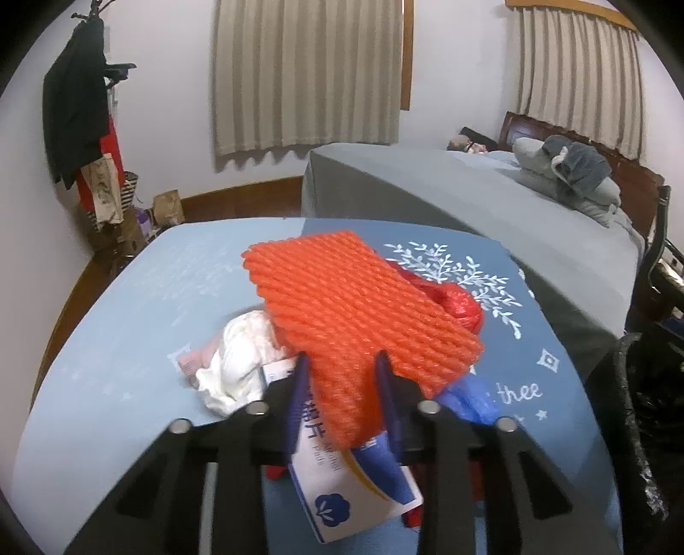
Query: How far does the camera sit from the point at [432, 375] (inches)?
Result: 5
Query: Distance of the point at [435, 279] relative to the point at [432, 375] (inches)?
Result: 7
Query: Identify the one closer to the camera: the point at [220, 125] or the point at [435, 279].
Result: point at [435, 279]
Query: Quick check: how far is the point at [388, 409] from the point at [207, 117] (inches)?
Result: 81
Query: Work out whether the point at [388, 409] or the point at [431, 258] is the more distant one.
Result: point at [431, 258]
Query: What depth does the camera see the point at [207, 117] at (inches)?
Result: 54
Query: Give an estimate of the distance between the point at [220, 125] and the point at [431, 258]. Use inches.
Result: 72
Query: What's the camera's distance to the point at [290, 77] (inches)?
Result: 55
